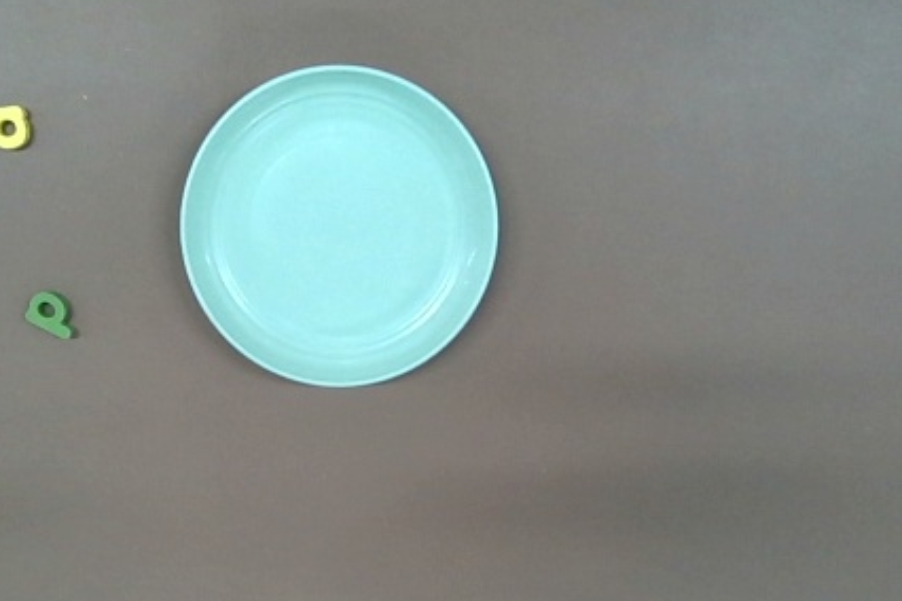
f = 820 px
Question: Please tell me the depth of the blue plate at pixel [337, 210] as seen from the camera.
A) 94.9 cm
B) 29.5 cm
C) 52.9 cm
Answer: C)

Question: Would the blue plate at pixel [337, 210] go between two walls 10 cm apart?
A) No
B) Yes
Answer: A)

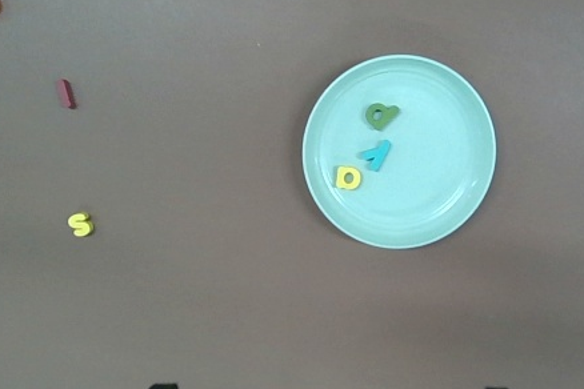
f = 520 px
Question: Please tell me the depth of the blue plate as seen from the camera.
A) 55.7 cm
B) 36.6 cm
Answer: A)

